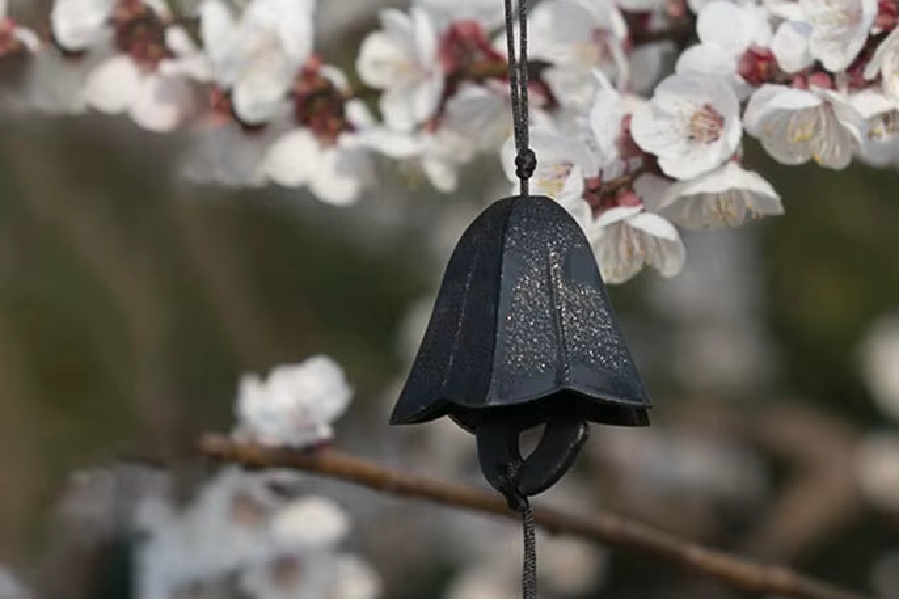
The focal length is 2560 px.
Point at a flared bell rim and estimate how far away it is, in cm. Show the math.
Position in the image: (534, 410)
Edges: (392, 416), (649, 408)
Apparent size = sqrt((649 - 392)**2 + (416 - 408)**2) = 257 px
Real size ~ 5.5 cm
Depth = focal length * real size / apparent size = 2560 * 5.5 / 257 = 54.8 cm
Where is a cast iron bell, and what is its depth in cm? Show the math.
Position in the image: (524, 345)
Edges: (522, 195), (524, 497)
Apparent size = sqrt((524 - 522)**2 + (497 - 195)**2) = 302 px
Real size ~ 6.3 cm
Depth = focal length * real size / apparent size = 2560 * 6.3 / 302 = 53.4 cm
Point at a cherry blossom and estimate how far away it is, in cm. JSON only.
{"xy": [260, 47], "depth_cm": 64.6}
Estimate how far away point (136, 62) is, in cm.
65.8
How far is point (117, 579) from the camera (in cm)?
83.8
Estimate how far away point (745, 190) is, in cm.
56.9
